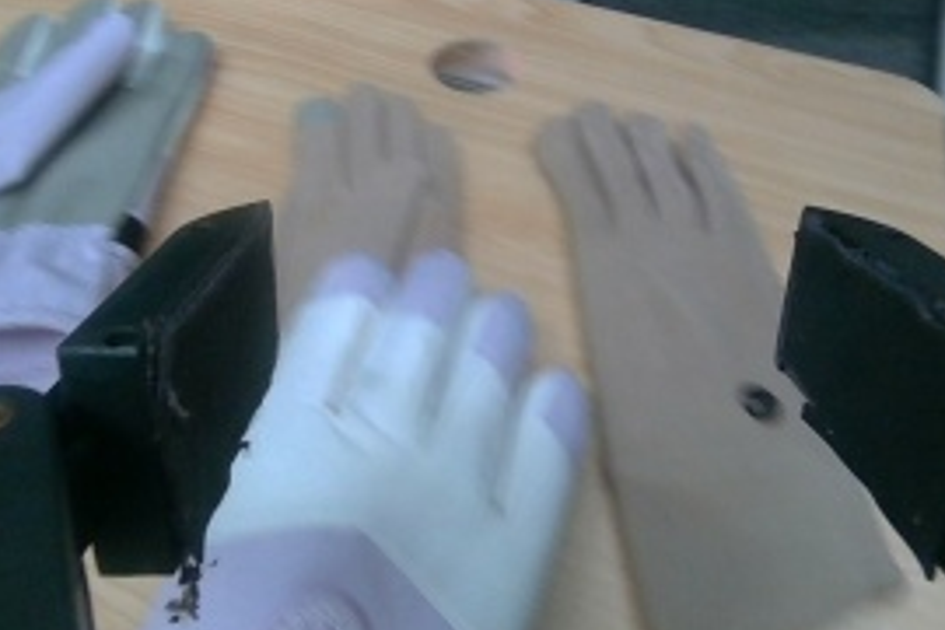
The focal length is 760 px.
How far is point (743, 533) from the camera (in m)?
0.25
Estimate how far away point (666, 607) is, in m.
0.23
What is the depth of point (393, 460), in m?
0.22
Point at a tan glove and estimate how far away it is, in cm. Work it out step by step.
Position in the image: (376, 190)
Edges: (288, 203), (460, 203)
Size in pixels = 460 - 288 = 172 px
Actual size: about 7.9 cm
Distance from the camera = focal length * actual size / size in pixels = 760 * 7.9 / 172 = 34.9 cm
